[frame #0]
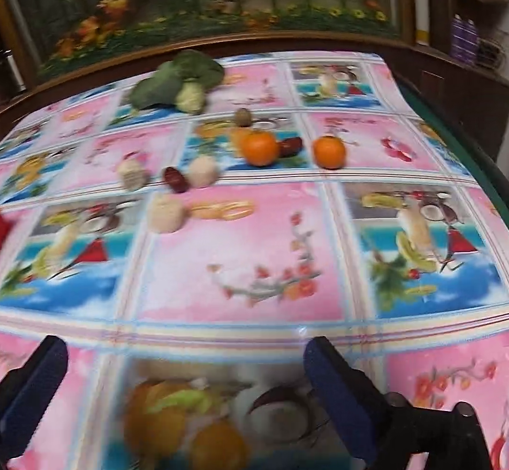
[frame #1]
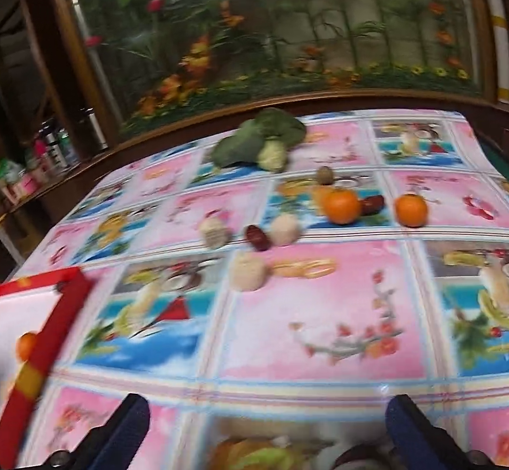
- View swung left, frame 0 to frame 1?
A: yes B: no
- A
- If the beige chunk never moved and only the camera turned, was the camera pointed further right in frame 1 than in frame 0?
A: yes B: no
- B
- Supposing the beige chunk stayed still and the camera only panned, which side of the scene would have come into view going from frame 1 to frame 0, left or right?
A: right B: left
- A
